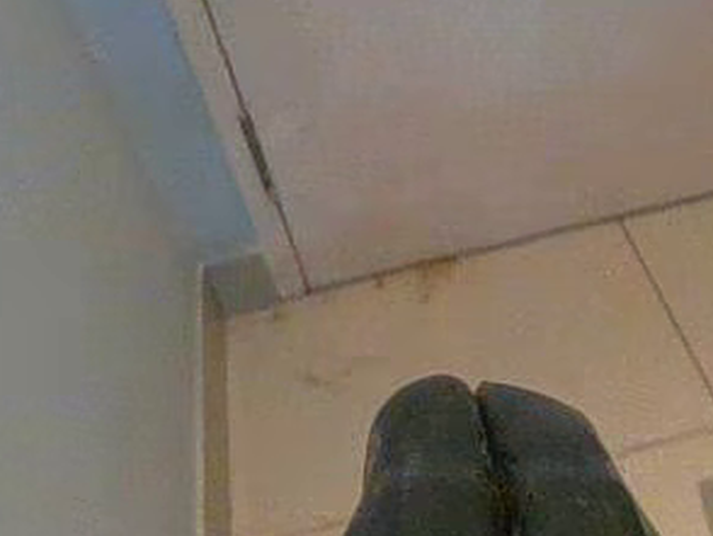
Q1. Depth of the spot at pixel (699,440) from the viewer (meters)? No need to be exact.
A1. 0.97

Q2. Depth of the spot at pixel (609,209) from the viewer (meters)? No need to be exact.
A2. 1.23

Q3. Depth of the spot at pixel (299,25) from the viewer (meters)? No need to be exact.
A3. 1.04

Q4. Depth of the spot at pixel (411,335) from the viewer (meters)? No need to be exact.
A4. 1.16

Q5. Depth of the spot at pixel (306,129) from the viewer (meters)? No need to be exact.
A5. 1.11

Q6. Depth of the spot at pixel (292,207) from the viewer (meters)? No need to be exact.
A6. 1.17

